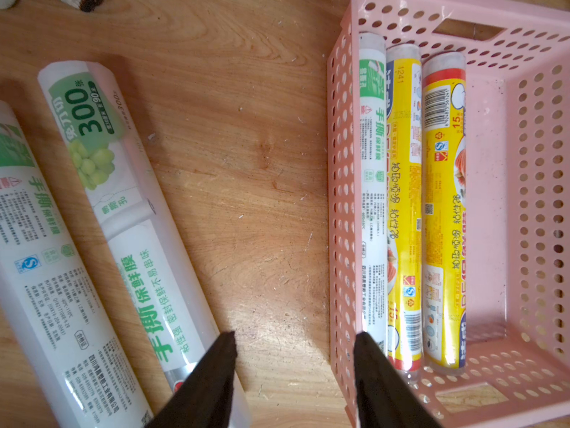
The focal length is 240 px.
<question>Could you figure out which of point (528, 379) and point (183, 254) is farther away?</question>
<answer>Point (528, 379)</answer>
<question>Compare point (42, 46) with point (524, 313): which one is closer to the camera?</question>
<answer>Point (42, 46)</answer>
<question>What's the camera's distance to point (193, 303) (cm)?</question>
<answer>19.7 cm</answer>
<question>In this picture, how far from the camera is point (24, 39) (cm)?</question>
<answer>20.4 cm</answer>
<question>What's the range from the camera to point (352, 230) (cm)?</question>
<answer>18.9 cm</answer>
